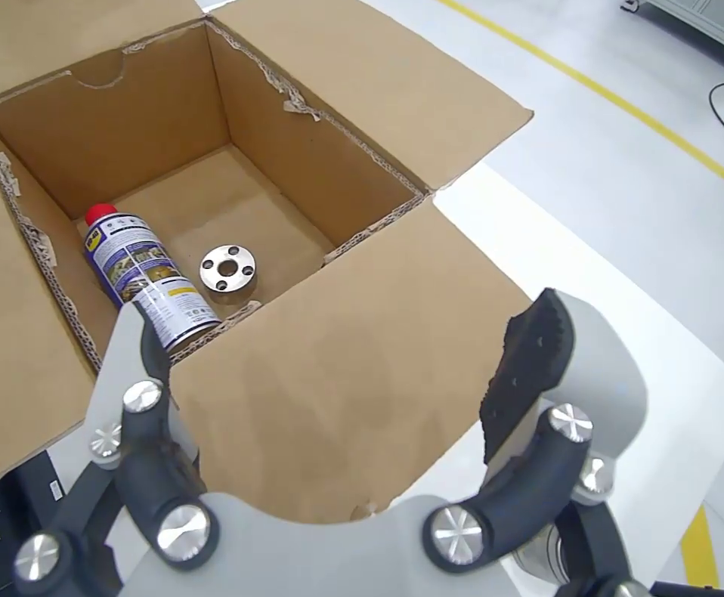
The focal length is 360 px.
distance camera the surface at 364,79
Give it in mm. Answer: around 293 mm
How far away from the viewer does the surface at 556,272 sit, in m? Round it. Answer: around 0.43 m
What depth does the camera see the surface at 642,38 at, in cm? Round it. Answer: around 218 cm
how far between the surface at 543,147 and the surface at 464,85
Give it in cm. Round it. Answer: around 154 cm
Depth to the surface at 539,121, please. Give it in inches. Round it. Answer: around 65 in
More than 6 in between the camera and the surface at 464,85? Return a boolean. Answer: true
